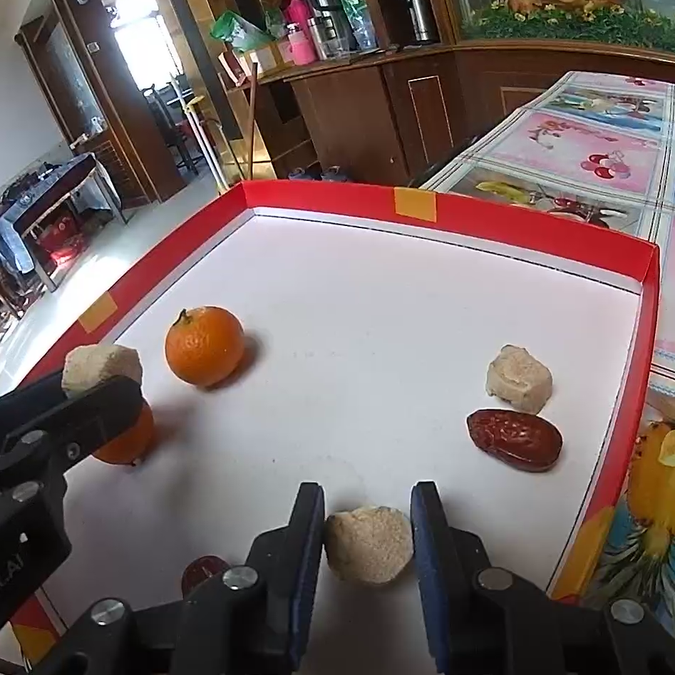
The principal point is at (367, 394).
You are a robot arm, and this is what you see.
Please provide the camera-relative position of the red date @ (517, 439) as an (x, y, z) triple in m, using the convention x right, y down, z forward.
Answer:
(0.047, 0.016, 0.129)
